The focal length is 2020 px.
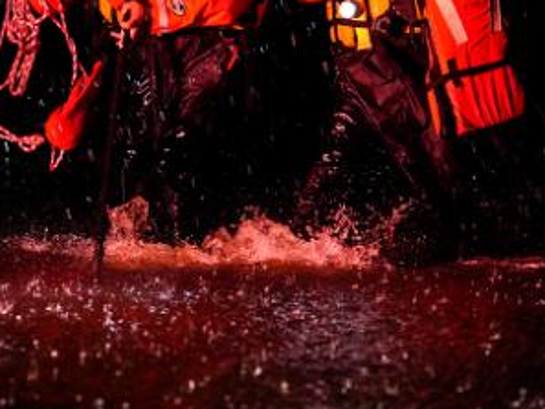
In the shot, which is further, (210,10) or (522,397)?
(210,10)

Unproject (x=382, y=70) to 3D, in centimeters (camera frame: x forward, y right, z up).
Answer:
(1138, 62, 75)

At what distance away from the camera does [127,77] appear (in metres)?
11.9

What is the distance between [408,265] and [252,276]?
92cm

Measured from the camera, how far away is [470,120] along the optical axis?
11255 millimetres

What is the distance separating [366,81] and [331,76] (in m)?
7.57

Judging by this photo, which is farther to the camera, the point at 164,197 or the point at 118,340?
the point at 164,197

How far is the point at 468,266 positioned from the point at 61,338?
10.1 feet

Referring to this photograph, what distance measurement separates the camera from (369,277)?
32.8 ft

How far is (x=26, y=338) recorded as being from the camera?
801cm

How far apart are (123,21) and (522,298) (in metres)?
3.21

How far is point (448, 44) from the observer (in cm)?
1111

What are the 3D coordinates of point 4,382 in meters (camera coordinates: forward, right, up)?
(7.03, -0.93, -0.62)

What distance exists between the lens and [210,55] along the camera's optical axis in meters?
11.5

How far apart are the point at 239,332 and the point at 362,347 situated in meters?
0.62

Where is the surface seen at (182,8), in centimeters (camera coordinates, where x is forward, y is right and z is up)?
(1124, -50, 110)

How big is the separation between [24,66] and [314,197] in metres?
2.04

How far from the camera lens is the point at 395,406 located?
663 centimetres

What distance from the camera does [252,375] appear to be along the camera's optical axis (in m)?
7.18

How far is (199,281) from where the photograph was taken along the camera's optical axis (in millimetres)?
9863
